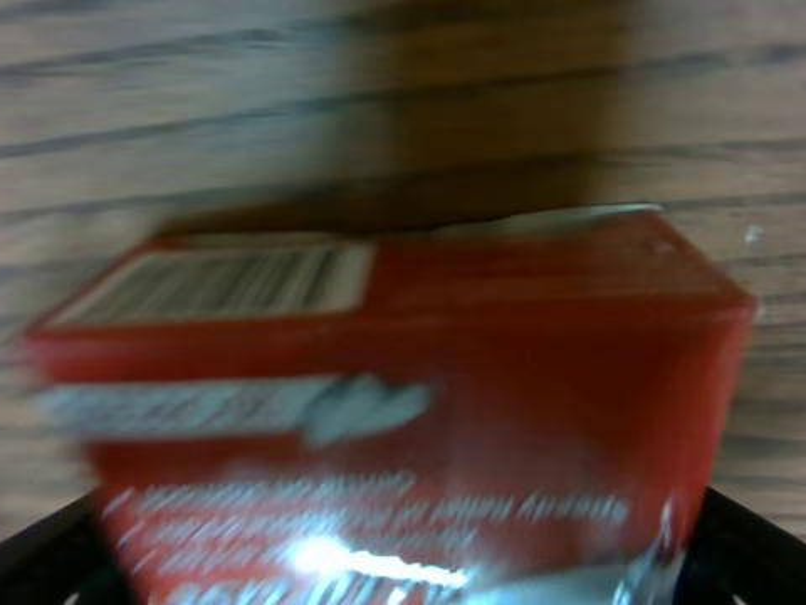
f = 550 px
Query: What translation, sideways and vertical only, points the jaws at the red box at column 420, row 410? Give it in cm.
Result: Needs 0.3 cm to the right and 3.9 cm up to point at the red box.
Query: What is the depth value of the red box? Give it in cm.
Result: The depth is 5.4 cm.
